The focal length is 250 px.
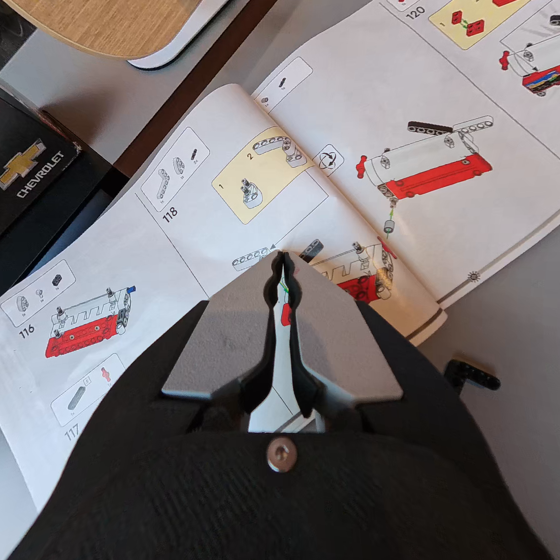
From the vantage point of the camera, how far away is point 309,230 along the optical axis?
0.467ft

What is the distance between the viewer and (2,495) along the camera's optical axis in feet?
0.58

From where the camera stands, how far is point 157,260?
6.35 inches

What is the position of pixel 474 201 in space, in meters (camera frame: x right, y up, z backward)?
(0.115, 0.047, -0.147)

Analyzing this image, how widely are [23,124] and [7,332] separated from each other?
14.5 centimetres

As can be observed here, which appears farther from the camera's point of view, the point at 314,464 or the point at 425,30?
the point at 425,30

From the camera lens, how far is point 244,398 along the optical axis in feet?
0.23

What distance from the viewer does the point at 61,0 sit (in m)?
0.11

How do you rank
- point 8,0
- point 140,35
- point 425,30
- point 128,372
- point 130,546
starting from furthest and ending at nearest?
point 425,30 → point 140,35 → point 8,0 → point 128,372 → point 130,546

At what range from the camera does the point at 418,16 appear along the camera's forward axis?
172 millimetres

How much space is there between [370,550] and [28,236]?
27.8cm

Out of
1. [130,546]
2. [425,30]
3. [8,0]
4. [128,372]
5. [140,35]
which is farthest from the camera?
[425,30]

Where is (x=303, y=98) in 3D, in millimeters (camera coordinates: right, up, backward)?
(16, 123, -169)

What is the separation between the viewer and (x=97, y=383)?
0.555 ft

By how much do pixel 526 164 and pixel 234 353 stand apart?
200mm

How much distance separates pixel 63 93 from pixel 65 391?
240mm

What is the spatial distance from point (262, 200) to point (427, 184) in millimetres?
101

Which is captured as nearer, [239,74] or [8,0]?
[8,0]

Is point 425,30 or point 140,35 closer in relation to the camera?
point 140,35

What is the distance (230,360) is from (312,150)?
146mm

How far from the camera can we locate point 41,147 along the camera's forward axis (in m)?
0.18

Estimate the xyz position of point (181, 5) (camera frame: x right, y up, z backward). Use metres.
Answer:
(-0.052, 0.144, -0.132)

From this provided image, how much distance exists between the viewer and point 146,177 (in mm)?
172
